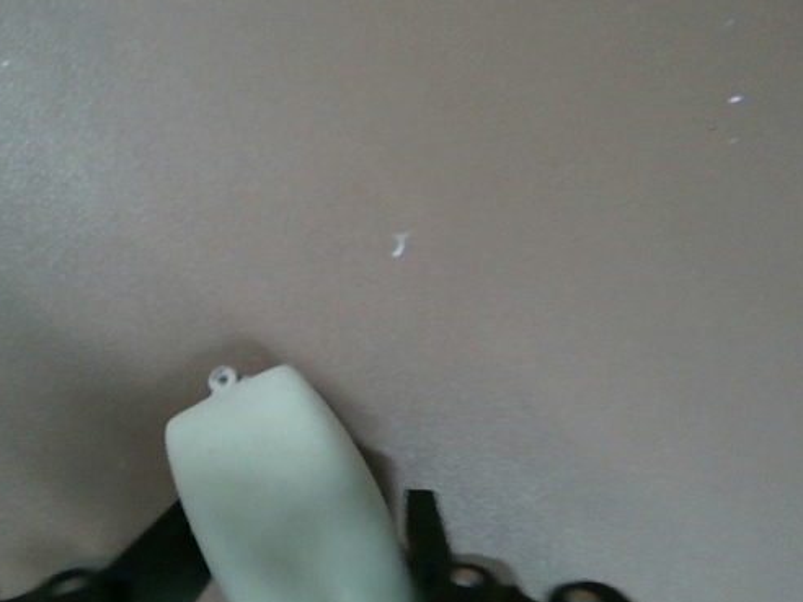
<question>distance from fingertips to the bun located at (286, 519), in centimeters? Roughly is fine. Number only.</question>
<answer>4</answer>
